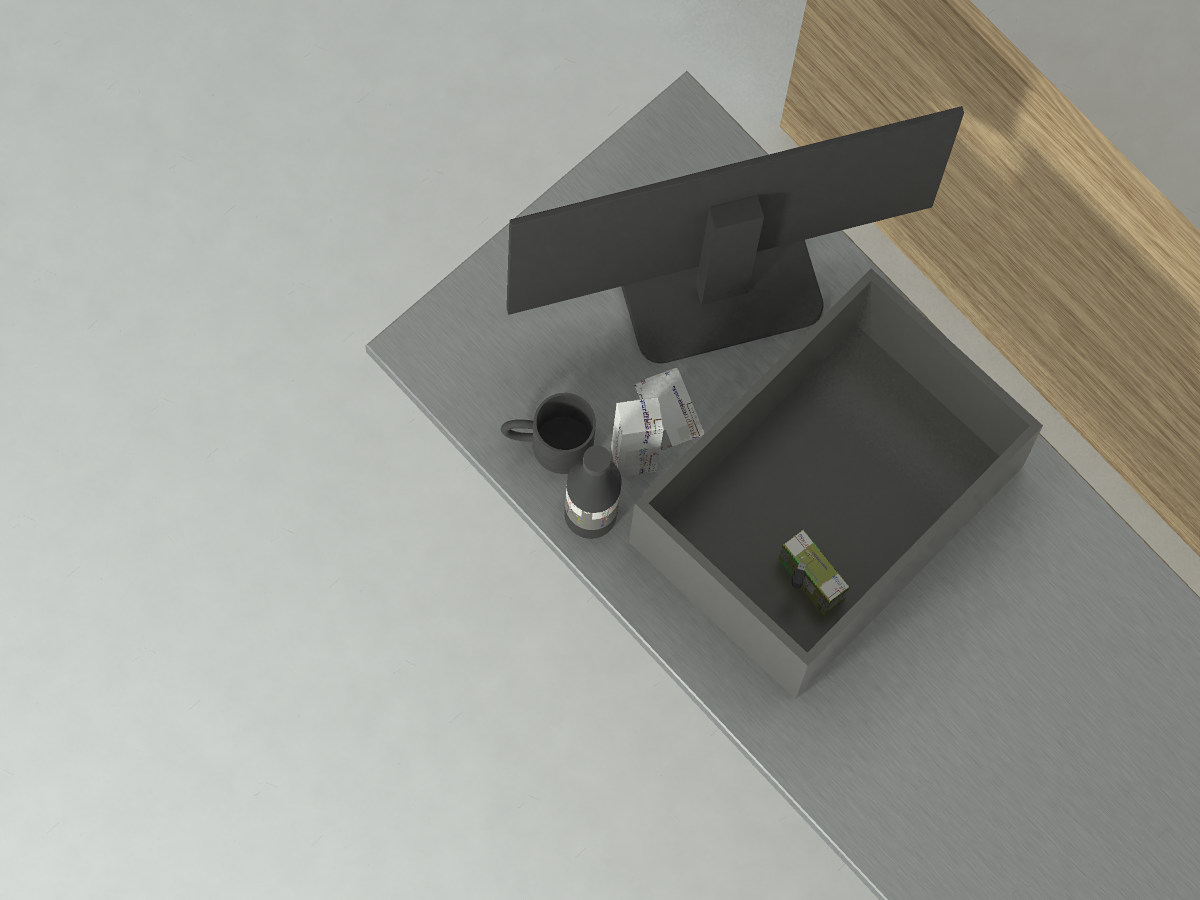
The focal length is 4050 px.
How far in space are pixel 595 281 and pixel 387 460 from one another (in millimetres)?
769

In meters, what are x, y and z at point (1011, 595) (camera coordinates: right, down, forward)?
(0.466, 0.165, 4.593)

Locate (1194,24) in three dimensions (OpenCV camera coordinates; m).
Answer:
(0.799, -0.572, 5.449)

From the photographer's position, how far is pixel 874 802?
452.4 centimetres

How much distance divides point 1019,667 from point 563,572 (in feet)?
2.733

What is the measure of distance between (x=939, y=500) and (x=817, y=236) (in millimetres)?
332

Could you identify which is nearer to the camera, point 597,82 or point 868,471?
point 868,471

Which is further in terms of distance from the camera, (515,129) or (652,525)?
(515,129)

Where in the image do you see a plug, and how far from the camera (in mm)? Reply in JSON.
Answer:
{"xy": [799, 576], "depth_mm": 4498}

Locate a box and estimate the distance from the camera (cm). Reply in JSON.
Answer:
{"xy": [637, 436], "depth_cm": 446.0}

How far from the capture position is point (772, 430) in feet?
15.202

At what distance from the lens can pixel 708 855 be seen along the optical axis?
512.2 centimetres

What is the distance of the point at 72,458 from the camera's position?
17.178ft

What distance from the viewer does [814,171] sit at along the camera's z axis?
4394 mm

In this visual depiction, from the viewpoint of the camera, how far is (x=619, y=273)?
179.27 inches

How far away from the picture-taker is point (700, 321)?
4.659 m

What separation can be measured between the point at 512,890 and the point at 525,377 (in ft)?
2.576

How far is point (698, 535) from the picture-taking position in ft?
15.083
